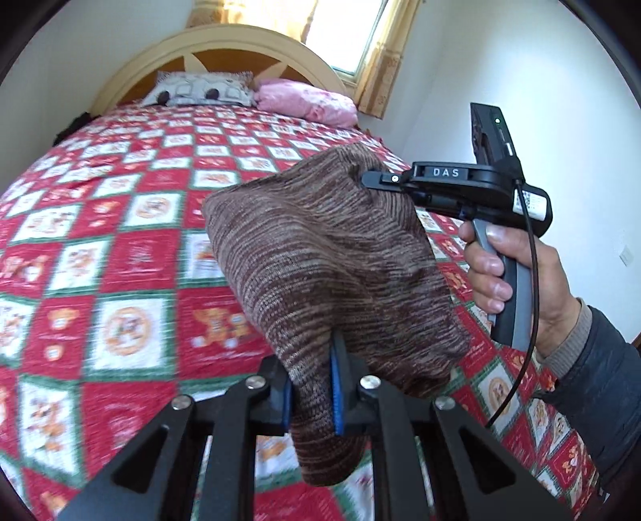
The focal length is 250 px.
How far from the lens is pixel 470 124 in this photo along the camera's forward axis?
1.31 m

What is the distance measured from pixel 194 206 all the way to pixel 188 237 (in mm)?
66

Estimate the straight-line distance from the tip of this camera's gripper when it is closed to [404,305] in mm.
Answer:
67

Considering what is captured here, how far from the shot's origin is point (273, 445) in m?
0.14

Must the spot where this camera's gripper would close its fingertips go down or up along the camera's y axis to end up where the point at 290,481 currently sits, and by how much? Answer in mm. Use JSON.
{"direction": "down", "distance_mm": 112}

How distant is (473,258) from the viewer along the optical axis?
0.17 m

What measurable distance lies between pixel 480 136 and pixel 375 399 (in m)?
0.21

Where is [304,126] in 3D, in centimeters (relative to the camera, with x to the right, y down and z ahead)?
(-3.6, -64.3, 93.8)

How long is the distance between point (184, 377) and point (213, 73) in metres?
1.50

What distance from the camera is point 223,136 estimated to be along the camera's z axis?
58.9cm

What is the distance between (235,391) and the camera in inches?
2.80

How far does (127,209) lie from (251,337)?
0.865 feet

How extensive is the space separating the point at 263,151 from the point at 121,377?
0.57 metres

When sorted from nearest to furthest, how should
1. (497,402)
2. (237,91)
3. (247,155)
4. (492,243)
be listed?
(492,243) < (497,402) < (247,155) < (237,91)

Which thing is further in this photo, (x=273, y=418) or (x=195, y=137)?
(x=195, y=137)

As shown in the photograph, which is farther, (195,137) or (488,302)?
(195,137)

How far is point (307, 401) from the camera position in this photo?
0.09m

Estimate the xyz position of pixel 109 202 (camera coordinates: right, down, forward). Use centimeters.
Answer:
(-31.0, -10.7, 26.6)

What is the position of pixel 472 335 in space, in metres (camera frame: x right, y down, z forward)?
(0.218, 0.085, 0.273)

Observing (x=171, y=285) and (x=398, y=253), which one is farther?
(x=171, y=285)

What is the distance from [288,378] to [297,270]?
0.156 feet

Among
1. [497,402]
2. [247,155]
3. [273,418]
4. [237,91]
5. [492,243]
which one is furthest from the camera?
[237,91]

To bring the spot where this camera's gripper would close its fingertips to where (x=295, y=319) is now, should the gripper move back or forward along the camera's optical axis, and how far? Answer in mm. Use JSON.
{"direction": "back", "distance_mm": 28}

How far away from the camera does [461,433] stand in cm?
5.1

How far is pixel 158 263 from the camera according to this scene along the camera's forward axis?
227 mm

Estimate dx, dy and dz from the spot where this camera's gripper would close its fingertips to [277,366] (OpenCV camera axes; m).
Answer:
(-0.014, 0.003, -0.038)

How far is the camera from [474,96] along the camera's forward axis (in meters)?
1.19
